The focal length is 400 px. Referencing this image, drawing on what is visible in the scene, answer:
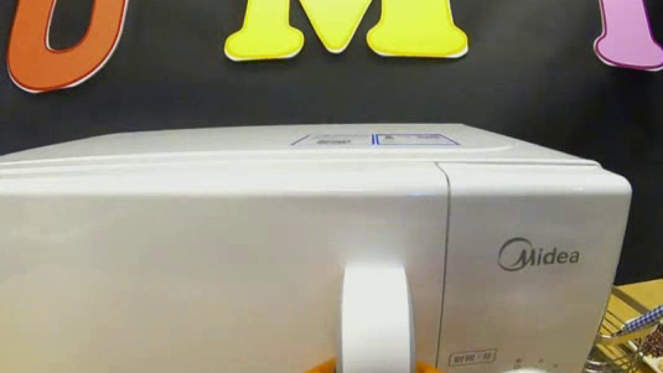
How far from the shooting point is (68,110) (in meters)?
0.502

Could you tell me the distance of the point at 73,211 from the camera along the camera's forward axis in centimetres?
12.3

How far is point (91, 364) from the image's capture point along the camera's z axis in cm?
14.1

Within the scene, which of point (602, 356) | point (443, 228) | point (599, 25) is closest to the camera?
point (443, 228)

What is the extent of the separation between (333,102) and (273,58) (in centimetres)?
11.0

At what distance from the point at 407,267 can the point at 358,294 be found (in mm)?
19

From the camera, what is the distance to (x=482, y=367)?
12.4 cm

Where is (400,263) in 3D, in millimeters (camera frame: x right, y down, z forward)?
(21, 27, 118)

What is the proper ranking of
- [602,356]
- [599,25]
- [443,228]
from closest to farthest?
1. [443,228]
2. [602,356]
3. [599,25]

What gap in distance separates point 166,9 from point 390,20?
331 millimetres

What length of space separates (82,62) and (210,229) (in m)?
0.562

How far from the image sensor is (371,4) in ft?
1.681

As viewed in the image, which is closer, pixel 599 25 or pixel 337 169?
pixel 337 169

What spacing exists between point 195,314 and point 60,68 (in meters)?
0.590

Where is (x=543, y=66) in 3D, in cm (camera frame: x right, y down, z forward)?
(30.7, -20.7, 50.1)

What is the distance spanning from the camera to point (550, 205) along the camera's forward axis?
0.109 metres

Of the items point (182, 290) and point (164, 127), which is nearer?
point (182, 290)

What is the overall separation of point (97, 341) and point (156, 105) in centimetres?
45.4

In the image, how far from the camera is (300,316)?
0.406 feet

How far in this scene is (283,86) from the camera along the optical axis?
1.719 ft

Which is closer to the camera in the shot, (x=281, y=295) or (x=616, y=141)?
(x=281, y=295)

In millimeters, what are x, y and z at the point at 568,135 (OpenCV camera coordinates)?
(352, -90, 513)

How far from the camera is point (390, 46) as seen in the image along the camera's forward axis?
517mm
